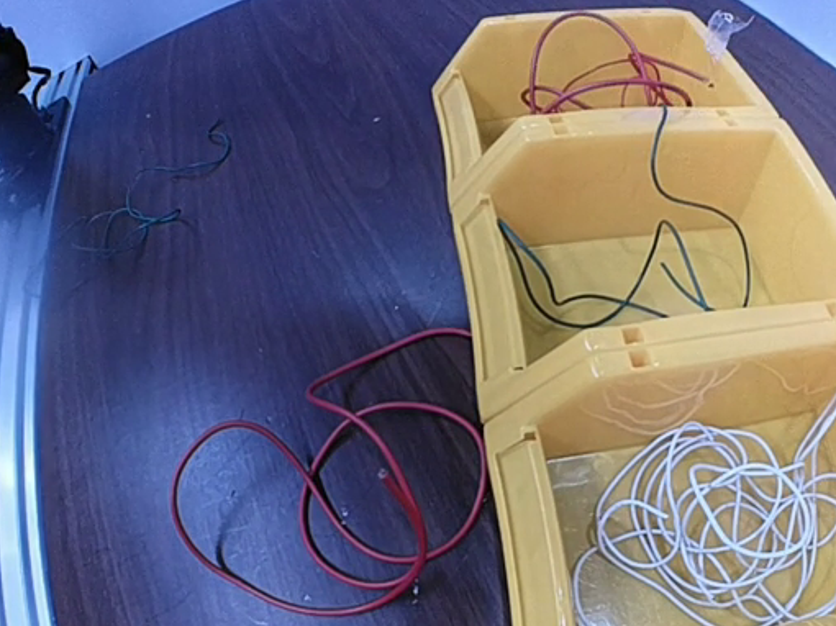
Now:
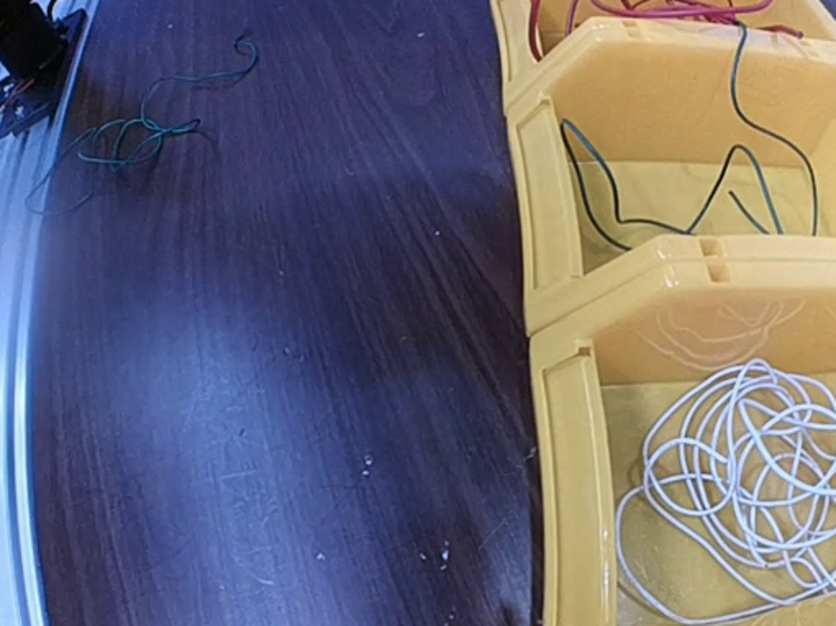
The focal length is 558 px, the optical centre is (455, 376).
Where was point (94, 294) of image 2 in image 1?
[93, 373]
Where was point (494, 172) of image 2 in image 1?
[445, 248]
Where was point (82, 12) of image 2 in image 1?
[65, 100]
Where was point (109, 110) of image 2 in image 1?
[96, 199]
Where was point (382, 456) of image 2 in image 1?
[356, 508]
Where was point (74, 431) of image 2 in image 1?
[82, 498]
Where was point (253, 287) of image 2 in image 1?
[236, 364]
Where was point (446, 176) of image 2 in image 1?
[403, 254]
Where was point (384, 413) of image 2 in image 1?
[356, 471]
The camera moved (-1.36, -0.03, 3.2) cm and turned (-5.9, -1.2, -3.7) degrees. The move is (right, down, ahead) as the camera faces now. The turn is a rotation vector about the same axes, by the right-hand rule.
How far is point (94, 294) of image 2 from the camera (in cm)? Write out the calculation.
Match in image 1: (93, 373)
Lens distortion: too large to triangulate
Depth by eye: about 27.2 cm
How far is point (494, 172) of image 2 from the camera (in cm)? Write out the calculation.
Match in image 1: (445, 248)
Lens distortion: too large to triangulate
Depth by eye: about 27.1 cm
